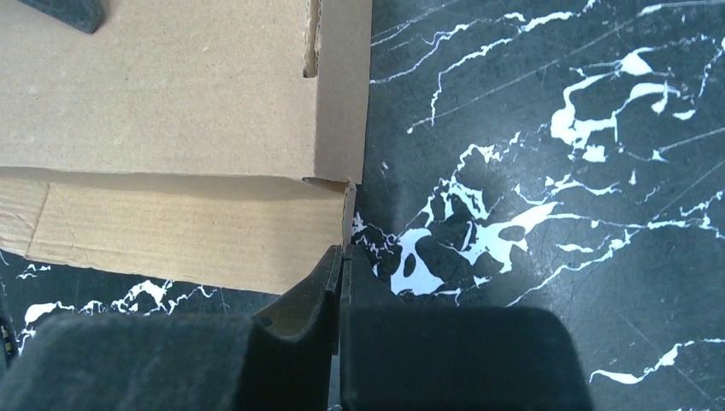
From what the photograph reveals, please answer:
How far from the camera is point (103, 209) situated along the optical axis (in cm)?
18.9

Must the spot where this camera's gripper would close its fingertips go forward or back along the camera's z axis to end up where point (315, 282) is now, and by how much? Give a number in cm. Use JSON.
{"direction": "back", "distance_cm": 4.9}

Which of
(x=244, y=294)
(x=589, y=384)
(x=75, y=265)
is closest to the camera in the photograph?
(x=589, y=384)

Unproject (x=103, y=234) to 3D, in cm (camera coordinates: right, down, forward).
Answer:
(-13.5, 1.3, 19.1)

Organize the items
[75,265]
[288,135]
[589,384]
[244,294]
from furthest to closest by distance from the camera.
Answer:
[75,265]
[244,294]
[589,384]
[288,135]

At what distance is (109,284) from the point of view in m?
0.199

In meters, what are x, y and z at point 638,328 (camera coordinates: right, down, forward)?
(0.101, 0.044, 0.134)

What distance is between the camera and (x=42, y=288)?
8.36 inches

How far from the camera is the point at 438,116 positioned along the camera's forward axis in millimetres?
151

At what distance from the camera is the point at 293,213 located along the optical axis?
163mm

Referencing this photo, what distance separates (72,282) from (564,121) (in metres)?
0.260

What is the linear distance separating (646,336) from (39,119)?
23.9 centimetres

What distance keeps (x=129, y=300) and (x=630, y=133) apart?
9.54 inches

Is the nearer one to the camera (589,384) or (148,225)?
(589,384)

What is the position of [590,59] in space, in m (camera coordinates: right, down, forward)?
(0.084, -0.056, 0.136)

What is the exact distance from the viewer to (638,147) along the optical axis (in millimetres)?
133

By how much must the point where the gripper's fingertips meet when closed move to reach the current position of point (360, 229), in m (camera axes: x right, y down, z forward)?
(0.007, -0.009, 0.012)

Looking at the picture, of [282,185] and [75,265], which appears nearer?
[282,185]

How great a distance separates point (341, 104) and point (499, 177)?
0.068 metres

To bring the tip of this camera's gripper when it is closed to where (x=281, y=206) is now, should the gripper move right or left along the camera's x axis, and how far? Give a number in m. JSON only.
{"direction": "left", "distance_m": 0.028}

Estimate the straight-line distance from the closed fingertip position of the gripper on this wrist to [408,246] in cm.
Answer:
2.8

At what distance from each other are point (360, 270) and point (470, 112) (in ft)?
0.265

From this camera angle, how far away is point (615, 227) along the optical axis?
136 millimetres

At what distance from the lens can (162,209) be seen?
7.09 inches

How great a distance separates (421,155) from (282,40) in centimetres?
7.0

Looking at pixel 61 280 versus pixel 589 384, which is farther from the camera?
pixel 61 280

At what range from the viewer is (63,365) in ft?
0.099
